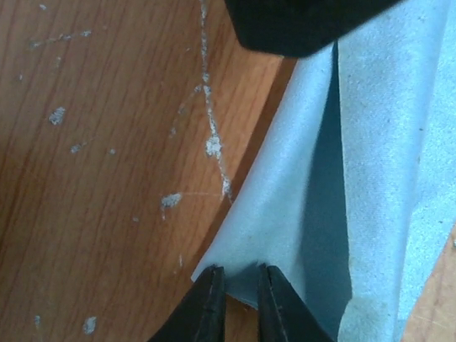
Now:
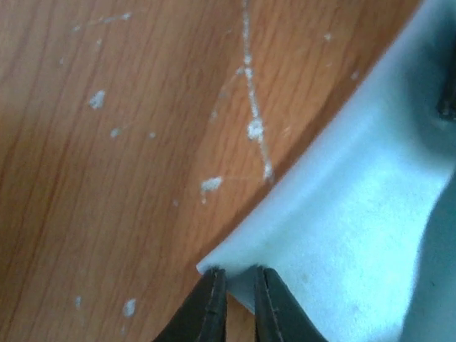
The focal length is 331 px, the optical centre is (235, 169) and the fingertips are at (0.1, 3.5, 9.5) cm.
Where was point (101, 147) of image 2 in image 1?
[61, 163]
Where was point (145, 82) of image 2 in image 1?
[105, 98]
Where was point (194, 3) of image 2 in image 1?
[153, 22]
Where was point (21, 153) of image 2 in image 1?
out of view
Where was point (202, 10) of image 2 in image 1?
[161, 29]
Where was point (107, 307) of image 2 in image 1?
[67, 324]
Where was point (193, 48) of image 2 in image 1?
[153, 65]
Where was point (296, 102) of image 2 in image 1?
[252, 119]
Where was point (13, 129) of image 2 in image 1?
out of view
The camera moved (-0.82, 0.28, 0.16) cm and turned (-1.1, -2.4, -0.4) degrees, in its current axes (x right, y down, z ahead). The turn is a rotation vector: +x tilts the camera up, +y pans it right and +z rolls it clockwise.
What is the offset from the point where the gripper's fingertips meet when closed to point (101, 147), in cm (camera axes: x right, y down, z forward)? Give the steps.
Match in image 1: (61, 163)
Lens distortion: small
Corrected for the turn = (61, 163) rotated by (1.1, 2.4, 0.4) degrees = (78, 156)
Parallax in x = 78 − 101 = -23 px
Pixels from centre = 78 − 235 = -157 px
Depth = (focal length × move right − pixels from centre × move ahead) ÷ parallax = (331 × (-0.82) − (-157) × 0.16) ÷ (-23) = (-271.42 − (-25.12)) ÷ (-23) = -246.3 ÷ (-23) = 10.7 cm
Right of the camera = (x − centre x) × depth ÷ focal length = (101 − 235) × 10.7 ÷ 331 = -4.3 cm
Down from the camera = (y − centre y) × depth ÷ focal length = (147 − 169) × 10.7 ÷ 331 = -0.7 cm
Offset = (right, down, depth) − fingertips = (-4.3, -0.7, 10.7) − (0.1, 3.5, 9.5) = (-4.4, -4.2, 1.2) cm
Would closing now pinch that exact spot? no
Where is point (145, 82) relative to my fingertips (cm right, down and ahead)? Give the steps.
Match in image 1: (105, 98)
Lens distortion: small
Corrected for the turn = (105, 98) rotated by (1.1, 2.4, 0.4) degrees = (121, 92)
Parallax in x = 121 − 145 = -24 px
Pixels from centre = 121 − 235 = -114 px
Depth = (focal length × move right − pixels from centre × move ahead) ÷ parallax = (331 × (-0.82) − (-114) × 0.16) ÷ (-24) = (-271.42 − (-18.24)) ÷ (-24) = -253.18 ÷ (-24) = 10.5 cm
Right of the camera = (x − centre x) × depth ÷ focal length = (145 − 235) × 10.5 ÷ 331 = -2.9 cm
Down from the camera = (y − centre y) × depth ÷ focal length = (82 − 169) × 10.5 ÷ 331 = -2.8 cm
Offset = (right, down, depth) − fingertips = (-2.9, -2.8, 10.5) − (0.1, 3.5, 9.5) = (-3.0, -6.3, 1.0) cm
Would closing now pinch that exact spot? no
